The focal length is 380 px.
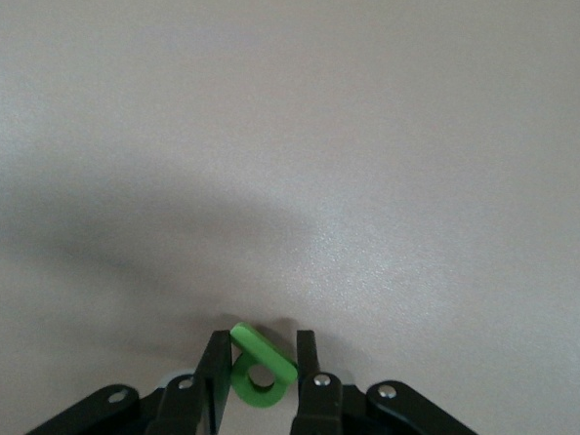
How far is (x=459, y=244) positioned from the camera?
0.183 meters

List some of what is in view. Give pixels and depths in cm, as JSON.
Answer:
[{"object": "green letter", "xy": [260, 367], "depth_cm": 16.5}]

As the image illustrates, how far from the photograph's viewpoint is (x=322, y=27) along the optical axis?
18.0cm

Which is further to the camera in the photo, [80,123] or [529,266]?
[529,266]

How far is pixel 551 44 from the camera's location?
0.638 ft

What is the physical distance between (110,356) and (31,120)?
108 millimetres

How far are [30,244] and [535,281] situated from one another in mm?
236

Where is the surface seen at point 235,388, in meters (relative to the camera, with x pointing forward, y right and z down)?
(0.151, -0.022, 0.069)

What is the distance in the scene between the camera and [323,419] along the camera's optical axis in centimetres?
9.3

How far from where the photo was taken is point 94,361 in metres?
0.160

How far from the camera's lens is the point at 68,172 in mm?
163

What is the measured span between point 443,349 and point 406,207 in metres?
0.070

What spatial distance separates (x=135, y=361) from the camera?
16.2 cm

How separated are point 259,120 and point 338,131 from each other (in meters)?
0.038

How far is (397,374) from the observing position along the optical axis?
0.177m

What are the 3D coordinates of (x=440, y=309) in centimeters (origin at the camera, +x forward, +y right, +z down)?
(18.1, 7.2, 4.4)

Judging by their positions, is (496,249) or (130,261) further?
(496,249)

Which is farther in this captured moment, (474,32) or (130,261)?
(474,32)
